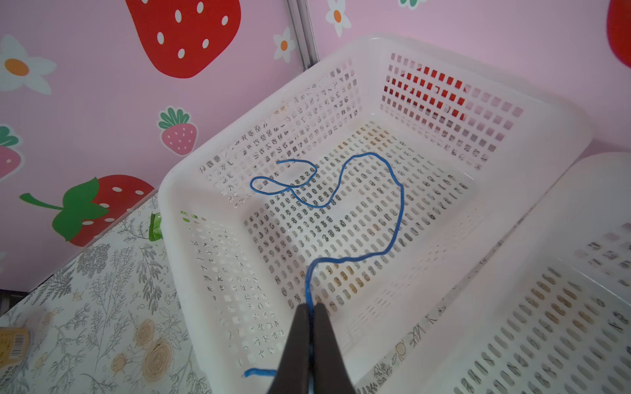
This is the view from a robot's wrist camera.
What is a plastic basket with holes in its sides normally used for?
Storing and organising small items
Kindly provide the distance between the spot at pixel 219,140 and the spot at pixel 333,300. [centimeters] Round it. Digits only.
22
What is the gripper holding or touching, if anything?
A blue cord
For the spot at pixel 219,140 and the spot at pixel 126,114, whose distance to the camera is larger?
spot at pixel 126,114
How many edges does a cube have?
A cube has 12 edges.
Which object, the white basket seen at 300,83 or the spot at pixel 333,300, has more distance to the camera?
white basket seen at 300,83
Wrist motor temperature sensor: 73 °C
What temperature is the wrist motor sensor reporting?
73 °C
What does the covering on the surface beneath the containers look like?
It is a pale covering printed with grey plant sprigs and tan round flower shapes.
